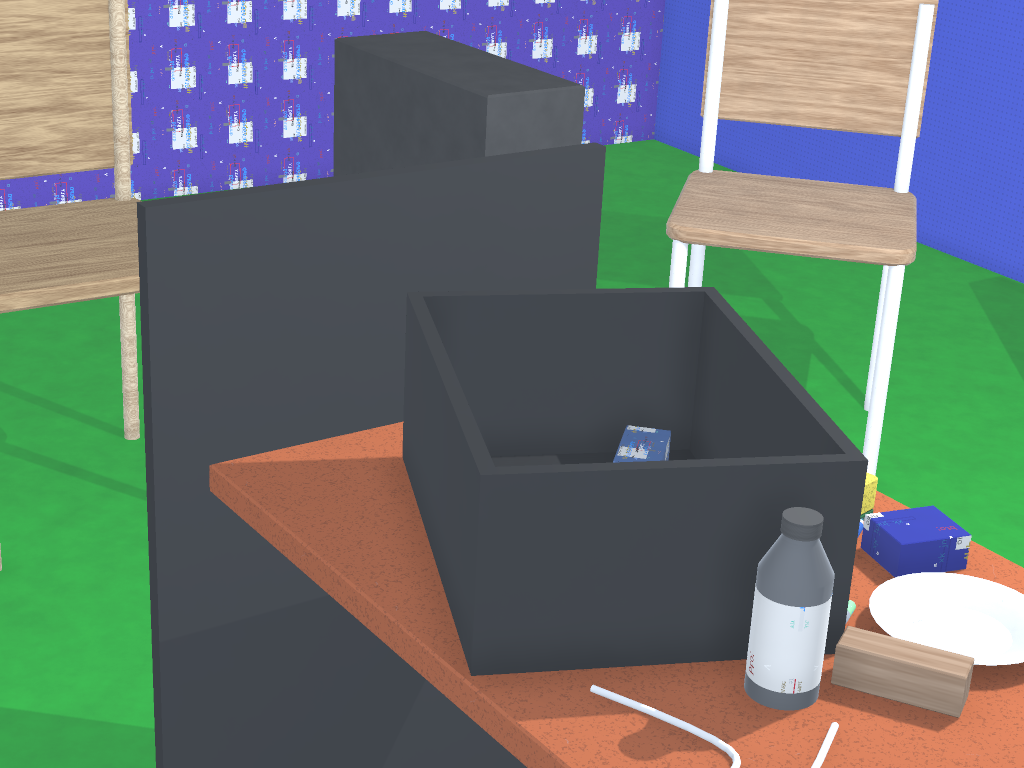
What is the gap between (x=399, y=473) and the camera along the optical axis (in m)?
1.65

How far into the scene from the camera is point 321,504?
1584 millimetres

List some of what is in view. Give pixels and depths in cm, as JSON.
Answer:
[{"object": "box", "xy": [915, 541], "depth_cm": 149.8}, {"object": "plate", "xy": [953, 615], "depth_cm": 144.3}]

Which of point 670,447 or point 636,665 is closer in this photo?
point 636,665

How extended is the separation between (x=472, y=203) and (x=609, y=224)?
280.1cm

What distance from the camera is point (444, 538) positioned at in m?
1.44

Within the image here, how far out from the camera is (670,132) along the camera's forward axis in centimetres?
544.3

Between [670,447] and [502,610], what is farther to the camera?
[670,447]

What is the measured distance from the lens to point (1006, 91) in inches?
168.76

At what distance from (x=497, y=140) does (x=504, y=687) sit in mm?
1802

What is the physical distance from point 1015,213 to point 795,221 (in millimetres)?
1414

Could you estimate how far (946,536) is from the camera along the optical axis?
1.51 metres

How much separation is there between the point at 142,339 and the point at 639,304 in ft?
1.61

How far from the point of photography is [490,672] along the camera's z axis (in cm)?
132.9

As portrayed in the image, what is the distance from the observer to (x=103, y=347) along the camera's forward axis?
363.9 centimetres

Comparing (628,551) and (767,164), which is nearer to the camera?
(628,551)

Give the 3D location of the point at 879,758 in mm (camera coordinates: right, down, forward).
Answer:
(265, 270, 1251)

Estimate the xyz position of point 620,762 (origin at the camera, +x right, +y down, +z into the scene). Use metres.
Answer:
(0.077, 0.269, 1.230)
